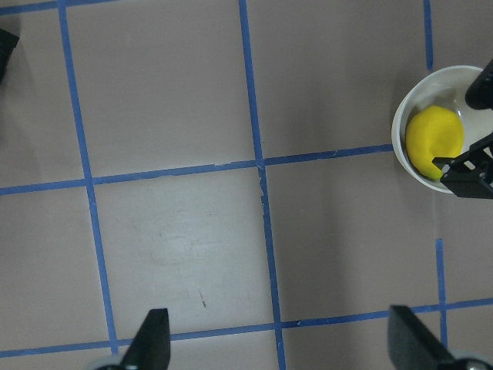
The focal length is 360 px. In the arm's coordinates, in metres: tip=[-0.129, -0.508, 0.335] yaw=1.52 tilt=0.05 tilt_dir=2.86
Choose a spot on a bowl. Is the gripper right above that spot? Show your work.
Bowl: pixel (398, 146)
Going straight down, the gripper lands at: (256, 212)
Error right in the image ≈ 0.175 m
Error up in the image ≈ 0.085 m
Image right, in the arm's axes = (cos(yaw), sin(yaw)) = (cos(1.52), sin(1.52)) = (0.051, 0.999)
Image up, in the arm's axes = (-sin(yaw), cos(yaw)) = (-0.999, 0.051)
Move = error right × image right + error up × image up = 0.175 × (0.051, 0.999) + 0.085 × (-0.999, 0.051) = (-0.076, 0.179) m
Goal = tip + move = (-0.129, -0.508) + (-0.076, 0.179) = (-0.205, -0.329) m
Length of the move = √((-0.076)² + 0.179²) = 0.194 m
Lined up (within 0.02 m)? 0.194 ≥ 0.02, so no
